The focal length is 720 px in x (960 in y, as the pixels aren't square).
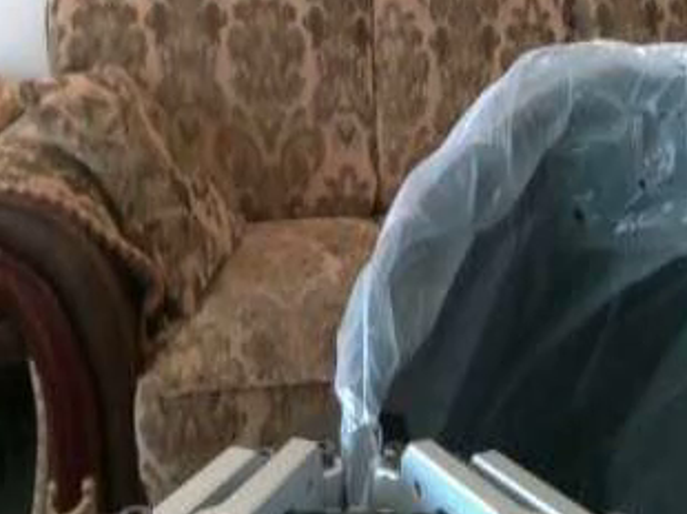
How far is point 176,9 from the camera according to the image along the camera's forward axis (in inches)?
65.09

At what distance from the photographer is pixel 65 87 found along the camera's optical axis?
125.1 cm

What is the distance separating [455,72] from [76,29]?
0.924 metres

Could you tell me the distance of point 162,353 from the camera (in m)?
1.201

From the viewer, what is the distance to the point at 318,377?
119.1 cm

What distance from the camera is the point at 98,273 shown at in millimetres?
1144

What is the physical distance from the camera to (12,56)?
6.227 ft

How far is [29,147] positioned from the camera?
1.219 metres

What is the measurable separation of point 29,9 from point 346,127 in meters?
0.904

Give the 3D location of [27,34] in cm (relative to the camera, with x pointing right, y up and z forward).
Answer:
(-86.4, 45.6, 189.4)

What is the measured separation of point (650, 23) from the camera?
1886mm

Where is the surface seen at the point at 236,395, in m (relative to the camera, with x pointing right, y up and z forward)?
(-0.176, -0.165, 1.165)

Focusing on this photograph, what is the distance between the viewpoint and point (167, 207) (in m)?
1.291

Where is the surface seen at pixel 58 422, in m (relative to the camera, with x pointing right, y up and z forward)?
(-0.460, -0.198, 1.151)

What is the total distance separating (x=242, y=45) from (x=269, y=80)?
89 mm
